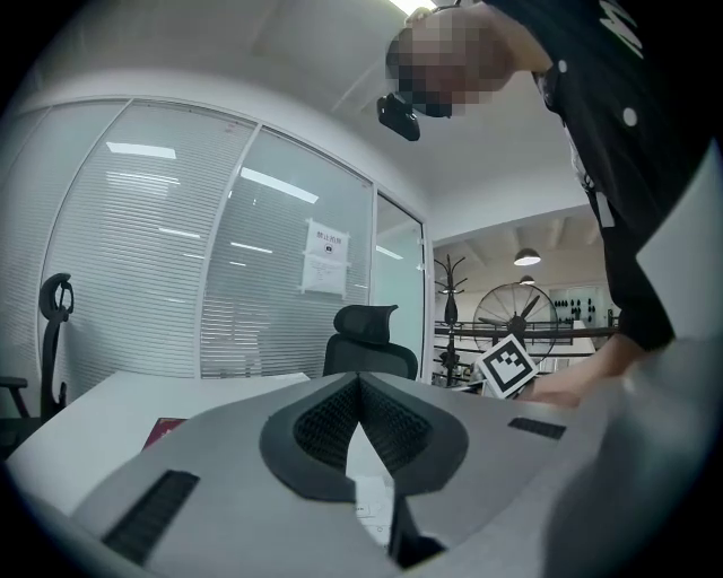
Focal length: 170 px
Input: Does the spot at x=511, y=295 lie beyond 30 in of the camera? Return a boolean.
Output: true
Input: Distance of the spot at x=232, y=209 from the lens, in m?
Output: It's 0.751 m away.
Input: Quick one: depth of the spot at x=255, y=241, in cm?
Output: The camera is 83.4 cm from the spot at x=255, y=241.
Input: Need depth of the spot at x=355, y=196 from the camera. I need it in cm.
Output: Approximately 130.7 cm.
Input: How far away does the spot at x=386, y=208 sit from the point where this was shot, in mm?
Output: Looks like 1606 mm.
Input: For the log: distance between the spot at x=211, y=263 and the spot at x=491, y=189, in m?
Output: Somewhere around 2.727 m.
